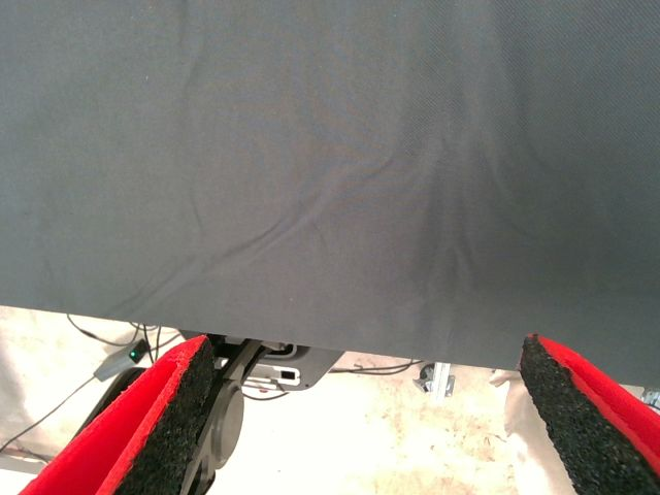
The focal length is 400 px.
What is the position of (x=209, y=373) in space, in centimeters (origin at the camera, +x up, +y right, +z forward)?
(-2.8, -2.9, 9.3)

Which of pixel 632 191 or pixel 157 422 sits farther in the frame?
pixel 632 191

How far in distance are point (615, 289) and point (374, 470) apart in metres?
1.866

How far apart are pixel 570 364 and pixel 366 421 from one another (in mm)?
1755

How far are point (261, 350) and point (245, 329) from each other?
24.90 inches

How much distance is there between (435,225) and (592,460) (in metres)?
0.171

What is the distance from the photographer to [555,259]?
0.755 ft

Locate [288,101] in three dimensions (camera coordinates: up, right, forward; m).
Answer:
(0.082, -0.023, 0.211)

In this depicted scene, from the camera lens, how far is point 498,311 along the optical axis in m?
0.251

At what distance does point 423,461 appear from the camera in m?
1.754

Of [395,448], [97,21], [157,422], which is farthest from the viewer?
[395,448]

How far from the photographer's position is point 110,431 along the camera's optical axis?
0.064m

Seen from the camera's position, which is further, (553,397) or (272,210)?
(272,210)

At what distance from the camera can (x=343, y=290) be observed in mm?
259

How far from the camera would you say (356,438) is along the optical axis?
1745 millimetres

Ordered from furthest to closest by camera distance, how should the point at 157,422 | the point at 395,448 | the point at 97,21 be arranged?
the point at 395,448
the point at 97,21
the point at 157,422

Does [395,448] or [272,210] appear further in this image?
[395,448]

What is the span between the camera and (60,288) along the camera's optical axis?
286 millimetres

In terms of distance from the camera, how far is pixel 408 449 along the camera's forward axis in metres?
1.734

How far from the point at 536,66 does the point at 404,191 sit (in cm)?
8.7

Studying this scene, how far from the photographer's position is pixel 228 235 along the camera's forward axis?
25.2cm

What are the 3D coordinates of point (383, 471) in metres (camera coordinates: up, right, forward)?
(-0.999, 0.234, 1.819)

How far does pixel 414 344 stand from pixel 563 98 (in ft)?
0.553
